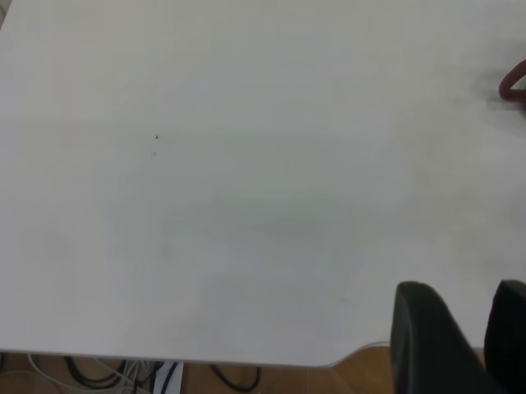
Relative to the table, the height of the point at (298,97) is 0.000 m.
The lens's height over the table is 0.468 m.
